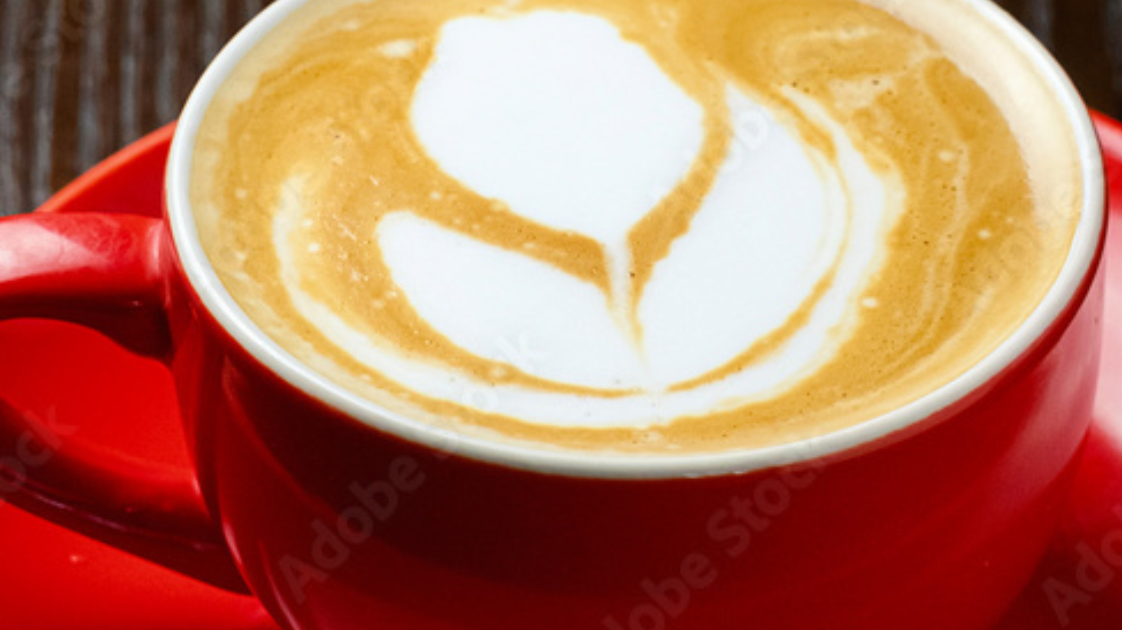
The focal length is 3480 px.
So how far away from us is the coffee at column 640, row 185 in this picture?
[1] 0.36 m [2] 0.23 m [3] 0.09 m [4] 0.15 m
[1]
